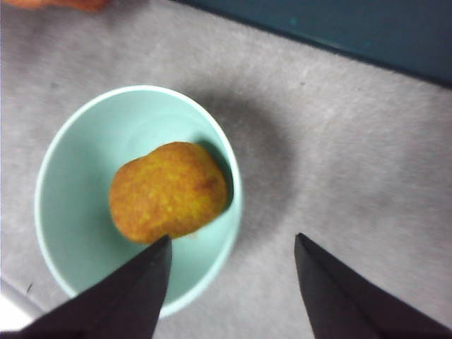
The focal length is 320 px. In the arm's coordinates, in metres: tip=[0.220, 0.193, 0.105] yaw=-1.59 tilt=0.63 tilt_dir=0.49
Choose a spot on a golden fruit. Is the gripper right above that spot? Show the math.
Golden fruit: at (168, 190)
Going straight down, the gripper lands at: (275, 237)
Error right in the picture ≈ -0.047 m
Error up in the picture ≈ 0.025 m
Picture right, in the arm's axes = (cos(yaw), sin(yaw)) = (cos(-1.59), sin(-1.59)) = (-0.019, -1.000)
Picture up, in the arm's axes = (-sin(yaw), cos(yaw)) = (1.000, -0.019)
Move = error right × picture right + error up × picture up = -0.047 × (-0.019, -1.000) + 0.025 × (1.000, -0.019) = (0.026, 0.047) m
Goal = tip + move = (0.220, 0.193) + (0.026, 0.047) = (0.246, 0.240) m
Distance to move = √(0.026² + 0.047²) = 0.054 m
Lined up (within 0.02 m)? 0.054 ≥ 0.02, so no
